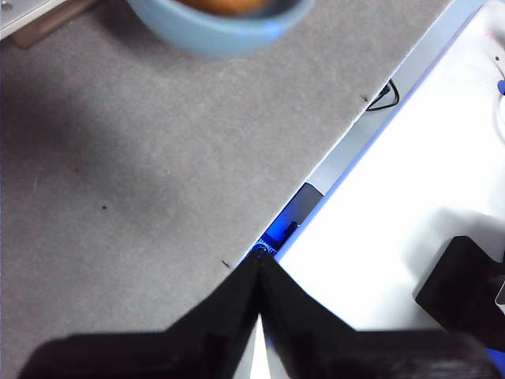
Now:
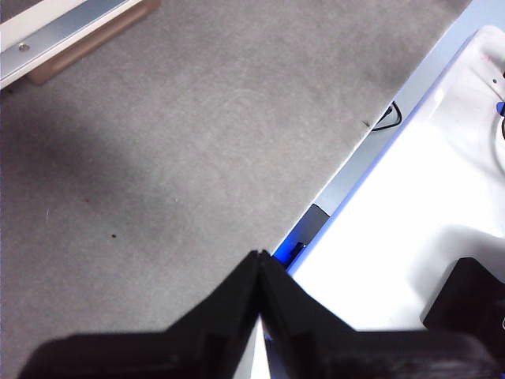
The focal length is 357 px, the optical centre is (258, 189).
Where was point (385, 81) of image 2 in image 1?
[385, 55]
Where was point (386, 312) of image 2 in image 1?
[378, 288]
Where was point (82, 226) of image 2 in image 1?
[71, 196]
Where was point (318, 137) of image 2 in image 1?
[315, 111]
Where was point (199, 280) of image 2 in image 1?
[191, 254]
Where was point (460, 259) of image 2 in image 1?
[454, 237]
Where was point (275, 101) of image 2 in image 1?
[272, 72]
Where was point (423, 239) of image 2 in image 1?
[418, 217]
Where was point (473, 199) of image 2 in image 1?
[469, 177]
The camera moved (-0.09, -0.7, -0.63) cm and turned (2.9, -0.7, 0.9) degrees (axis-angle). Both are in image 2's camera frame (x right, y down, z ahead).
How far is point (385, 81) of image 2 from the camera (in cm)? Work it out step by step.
In image 1: (385, 55)
Lens distortion: small
Corrected for the turn = (385, 55) rotated by (-2.9, 0.7, -0.9) degrees = (386, 73)
Shift in y = 73 - 81 = -8 px, too small to triangulate
Estimated depth ≈ 39.8 cm
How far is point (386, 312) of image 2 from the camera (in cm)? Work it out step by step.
In image 1: (378, 288)
Lens distortion: small
Corrected for the turn = (378, 288) rotated by (-2.9, 0.7, -0.9) degrees = (386, 306)
Shift in y = 306 - 312 = -6 px, too small to triangulate
Estimated depth ≈ 33.4 cm
